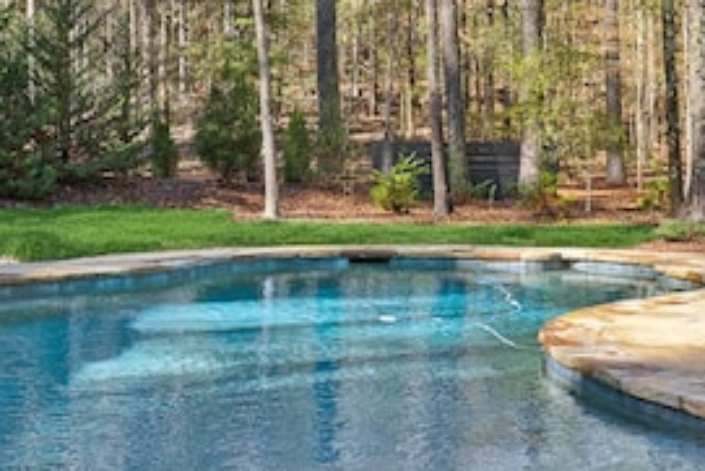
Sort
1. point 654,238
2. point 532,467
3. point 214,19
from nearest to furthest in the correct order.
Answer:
point 532,467 → point 654,238 → point 214,19

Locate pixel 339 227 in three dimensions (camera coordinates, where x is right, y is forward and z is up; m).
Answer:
(-0.17, 13.50, 0.10)

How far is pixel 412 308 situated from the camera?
31.8ft

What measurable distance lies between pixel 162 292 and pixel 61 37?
741 cm

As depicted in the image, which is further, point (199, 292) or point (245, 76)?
point (245, 76)

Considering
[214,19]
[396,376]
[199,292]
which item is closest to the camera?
[396,376]

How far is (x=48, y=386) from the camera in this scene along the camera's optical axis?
6499 mm

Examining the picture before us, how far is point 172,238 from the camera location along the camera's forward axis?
1219 centimetres

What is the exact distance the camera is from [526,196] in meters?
16.6

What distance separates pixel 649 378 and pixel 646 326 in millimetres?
1732

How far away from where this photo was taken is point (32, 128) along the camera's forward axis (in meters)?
15.4

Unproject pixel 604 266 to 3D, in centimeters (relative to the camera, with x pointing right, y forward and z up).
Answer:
(235, 1139, -27)

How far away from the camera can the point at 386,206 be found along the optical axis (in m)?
16.1

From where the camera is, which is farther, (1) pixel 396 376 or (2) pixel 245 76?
(2) pixel 245 76

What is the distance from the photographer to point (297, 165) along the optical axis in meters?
18.4

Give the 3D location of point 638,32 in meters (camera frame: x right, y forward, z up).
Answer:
(6.14, 25.76, 4.44)

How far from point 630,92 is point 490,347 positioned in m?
26.0

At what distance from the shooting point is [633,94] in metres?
32.6

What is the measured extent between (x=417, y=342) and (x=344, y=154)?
10.4 metres

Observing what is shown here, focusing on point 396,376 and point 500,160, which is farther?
point 500,160

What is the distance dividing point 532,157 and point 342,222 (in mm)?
3708

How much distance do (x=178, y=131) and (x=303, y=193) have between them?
9.22 m

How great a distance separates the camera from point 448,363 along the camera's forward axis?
7.46 metres
